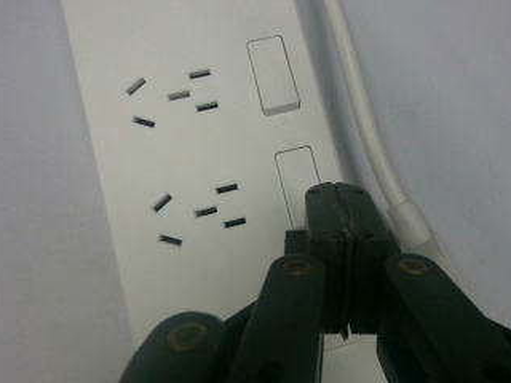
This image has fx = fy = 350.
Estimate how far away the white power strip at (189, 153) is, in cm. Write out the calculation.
Actual size ≈ 8.3 cm
Opposite edges: (100, 172), (328, 124)
Size in pixels = √((328 - 100)² + (172 - 124)²) = 233 px
Distance = focal length × actual size / size in pixels = 350 × 8.3 / 233 = 12.5 cm
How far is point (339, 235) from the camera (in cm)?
7.7
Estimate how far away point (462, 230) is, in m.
0.153
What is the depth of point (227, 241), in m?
0.123
